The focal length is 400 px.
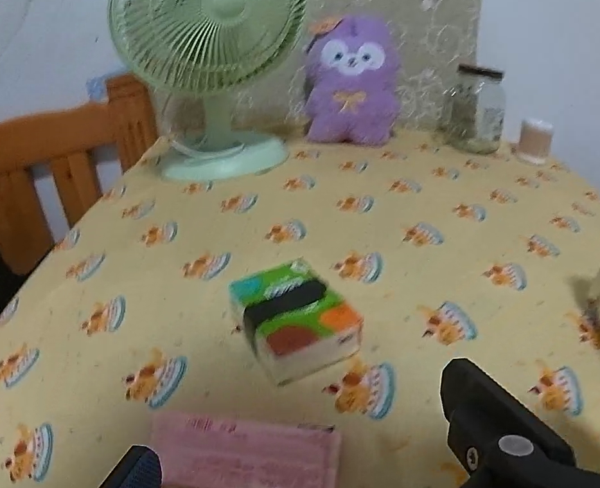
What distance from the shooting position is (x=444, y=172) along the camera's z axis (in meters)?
0.483

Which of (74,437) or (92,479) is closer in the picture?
(92,479)

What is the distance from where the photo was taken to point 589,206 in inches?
16.74

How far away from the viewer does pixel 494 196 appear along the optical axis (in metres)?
0.420

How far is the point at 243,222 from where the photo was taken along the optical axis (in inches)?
14.35

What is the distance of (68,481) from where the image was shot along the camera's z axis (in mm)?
145

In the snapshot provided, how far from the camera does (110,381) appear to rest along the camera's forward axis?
0.203 m

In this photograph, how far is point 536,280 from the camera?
276 mm

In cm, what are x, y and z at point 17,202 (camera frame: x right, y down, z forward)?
(-60.2, -12.8, 69.8)

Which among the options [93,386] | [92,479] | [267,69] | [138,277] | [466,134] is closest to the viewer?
[92,479]

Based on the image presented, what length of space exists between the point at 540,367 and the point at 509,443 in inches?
6.93

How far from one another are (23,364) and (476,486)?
27.9cm

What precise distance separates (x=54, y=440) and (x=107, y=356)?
0.066 metres

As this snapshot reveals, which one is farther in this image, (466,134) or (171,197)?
(466,134)

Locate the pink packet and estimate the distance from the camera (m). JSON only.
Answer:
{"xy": [247, 457], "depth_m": 0.151}

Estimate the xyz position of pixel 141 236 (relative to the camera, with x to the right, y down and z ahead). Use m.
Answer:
(-0.149, -0.013, 0.355)

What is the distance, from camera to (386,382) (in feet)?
0.644

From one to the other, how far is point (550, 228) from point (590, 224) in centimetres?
8.0
